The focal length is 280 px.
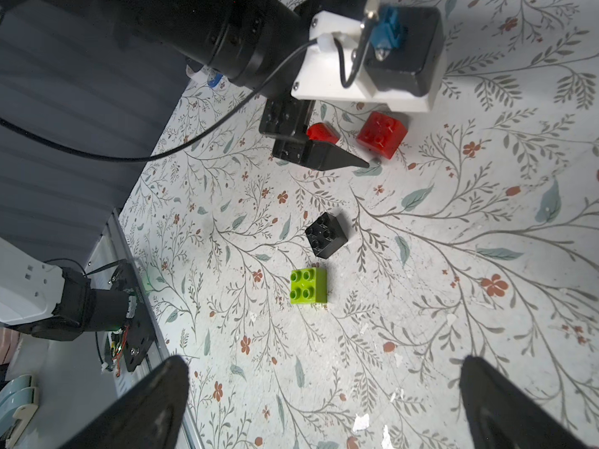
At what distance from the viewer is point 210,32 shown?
182mm

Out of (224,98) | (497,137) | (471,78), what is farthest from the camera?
(224,98)

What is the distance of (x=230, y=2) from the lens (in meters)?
0.174

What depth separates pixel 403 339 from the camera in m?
0.229

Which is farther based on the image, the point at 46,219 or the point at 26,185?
the point at 46,219

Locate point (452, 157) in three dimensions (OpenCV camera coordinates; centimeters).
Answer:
(13.7, -5.6, 23.7)

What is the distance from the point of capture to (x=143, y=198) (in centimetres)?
64.2

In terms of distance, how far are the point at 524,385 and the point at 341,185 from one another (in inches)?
8.55

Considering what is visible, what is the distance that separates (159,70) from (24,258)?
0.441 metres

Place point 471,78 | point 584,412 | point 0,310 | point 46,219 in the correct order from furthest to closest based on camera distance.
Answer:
1. point 46,219
2. point 0,310
3. point 471,78
4. point 584,412

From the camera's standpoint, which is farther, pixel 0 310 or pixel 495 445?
pixel 0 310

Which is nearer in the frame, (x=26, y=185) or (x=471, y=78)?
(x=471, y=78)

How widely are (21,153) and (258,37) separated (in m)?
0.658

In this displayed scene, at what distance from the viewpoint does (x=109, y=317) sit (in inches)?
19.44

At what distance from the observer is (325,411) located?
25.9 cm

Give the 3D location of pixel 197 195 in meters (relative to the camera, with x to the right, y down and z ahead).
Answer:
(-0.171, -0.047, 0.500)

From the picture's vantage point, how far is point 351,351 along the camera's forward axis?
25.6cm

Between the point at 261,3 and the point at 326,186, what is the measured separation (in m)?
0.179

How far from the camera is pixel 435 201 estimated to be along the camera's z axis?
0.779 feet

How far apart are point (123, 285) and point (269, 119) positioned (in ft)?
1.575

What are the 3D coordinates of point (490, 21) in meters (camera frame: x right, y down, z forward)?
(0.181, -0.179, 0.241)

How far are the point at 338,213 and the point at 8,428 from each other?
877 mm

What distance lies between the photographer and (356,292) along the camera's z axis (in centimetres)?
26.6
